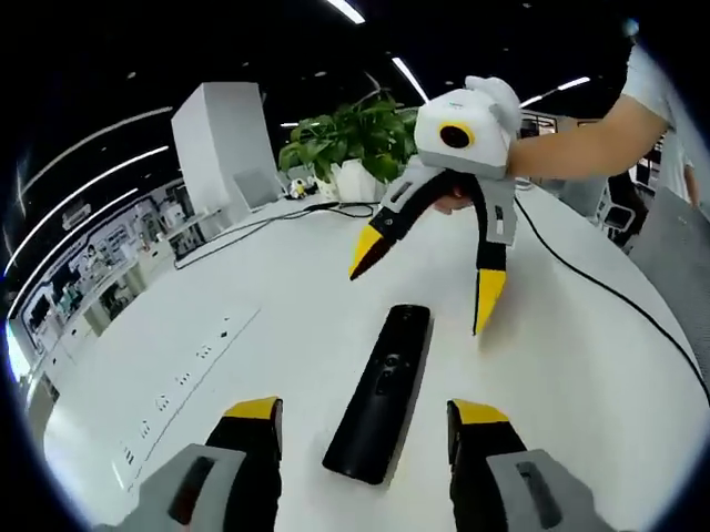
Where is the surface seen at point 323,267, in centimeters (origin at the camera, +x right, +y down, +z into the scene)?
(-6.8, -2.2, 37.0)

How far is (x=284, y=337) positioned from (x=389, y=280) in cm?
14.8

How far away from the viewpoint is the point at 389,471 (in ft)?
0.359

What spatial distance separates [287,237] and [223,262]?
181 mm

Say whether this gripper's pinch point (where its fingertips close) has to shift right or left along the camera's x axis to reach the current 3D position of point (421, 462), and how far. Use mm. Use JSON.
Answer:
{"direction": "right", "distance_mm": 37}

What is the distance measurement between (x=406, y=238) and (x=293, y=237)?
0.283 metres

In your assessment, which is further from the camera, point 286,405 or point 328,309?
point 328,309

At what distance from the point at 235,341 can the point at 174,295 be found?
13.01 inches

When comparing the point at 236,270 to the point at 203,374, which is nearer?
the point at 203,374

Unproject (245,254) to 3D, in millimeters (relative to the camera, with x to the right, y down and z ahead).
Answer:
(-293, -65, 515)

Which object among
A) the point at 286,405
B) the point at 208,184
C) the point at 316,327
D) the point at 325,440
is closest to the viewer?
the point at 325,440

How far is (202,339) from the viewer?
0.832ft

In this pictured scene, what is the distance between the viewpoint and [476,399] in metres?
0.140

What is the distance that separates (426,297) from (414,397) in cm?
12.5

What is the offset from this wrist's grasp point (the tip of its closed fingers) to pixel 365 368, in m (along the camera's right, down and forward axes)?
(0.002, 0.020, 0.055)

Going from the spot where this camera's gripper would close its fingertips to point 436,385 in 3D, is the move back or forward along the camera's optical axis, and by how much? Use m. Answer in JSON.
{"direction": "forward", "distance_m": 0.036}

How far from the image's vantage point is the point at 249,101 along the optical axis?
6.392 feet

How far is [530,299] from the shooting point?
213mm

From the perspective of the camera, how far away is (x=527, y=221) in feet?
1.303

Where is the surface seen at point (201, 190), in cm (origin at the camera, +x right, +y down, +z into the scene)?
(-202.2, -111.9, 218.9)

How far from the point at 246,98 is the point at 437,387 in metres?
3.259

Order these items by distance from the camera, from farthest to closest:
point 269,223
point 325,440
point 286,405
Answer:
point 269,223 → point 286,405 → point 325,440

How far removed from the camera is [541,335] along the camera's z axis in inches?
6.67

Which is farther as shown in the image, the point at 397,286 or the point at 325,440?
the point at 397,286

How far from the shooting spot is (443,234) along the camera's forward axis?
15.82 inches

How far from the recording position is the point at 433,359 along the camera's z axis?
0.182 metres

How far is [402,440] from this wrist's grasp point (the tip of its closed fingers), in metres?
0.061
